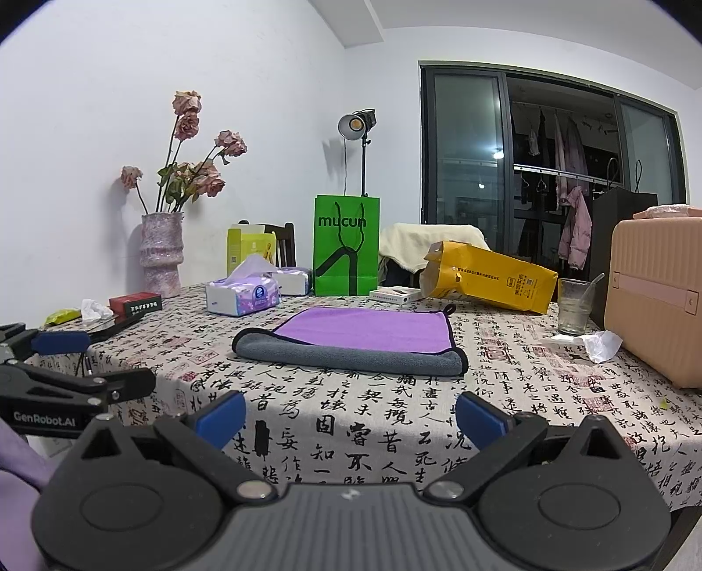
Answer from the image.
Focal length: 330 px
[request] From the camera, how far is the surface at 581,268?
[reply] 2.36 meters or so.
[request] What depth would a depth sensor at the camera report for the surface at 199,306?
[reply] The depth is 0.73 meters.
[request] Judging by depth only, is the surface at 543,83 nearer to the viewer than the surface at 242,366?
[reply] no
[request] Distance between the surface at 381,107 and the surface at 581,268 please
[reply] Close to 2.17 meters.
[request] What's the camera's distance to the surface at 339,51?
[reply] 1.96 meters or so.
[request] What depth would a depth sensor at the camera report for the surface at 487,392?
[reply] That's 0.34 meters.
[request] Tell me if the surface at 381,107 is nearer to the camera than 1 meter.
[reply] no
